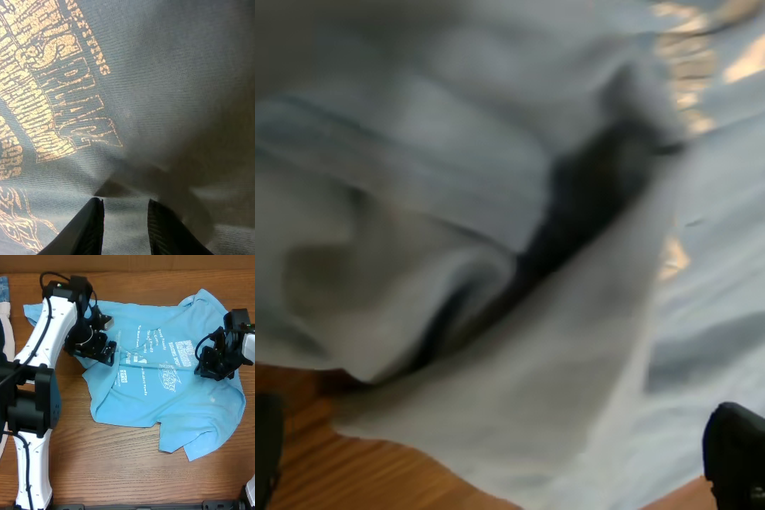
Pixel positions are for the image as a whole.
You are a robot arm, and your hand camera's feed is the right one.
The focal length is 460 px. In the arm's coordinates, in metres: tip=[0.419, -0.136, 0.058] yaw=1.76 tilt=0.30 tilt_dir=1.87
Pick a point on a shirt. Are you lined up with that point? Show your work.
Shirt: pixel (510, 312)
Going straight down, the gripper lands at: (440, 285)
Offset right in the picture ~ 0.025 m
Offset up in the picture ~ -0.015 m
Picture right, in the arm's axes = (cos(yaw), sin(yaw)) = (cos(1.76), sin(1.76)) = (-0.188, 0.982)
Picture up, in the arm's axes = (-sin(yaw), cos(yaw)) = (-0.982, -0.188)
Move = offset right * picture right + offset up * picture up = 0.025 * (-0.188, 0.982) + (-0.015) * (-0.982, -0.188) = (0.010, 0.027) m
Goal = tip + move = (0.419, -0.136) + (0.010, 0.027) = (0.429, -0.109) m
Length of the move = sqrt(0.010**2 + 0.027**2) = 0.029 m
Lined up (within 0.02 m)? 0.029 >= 0.02, so no
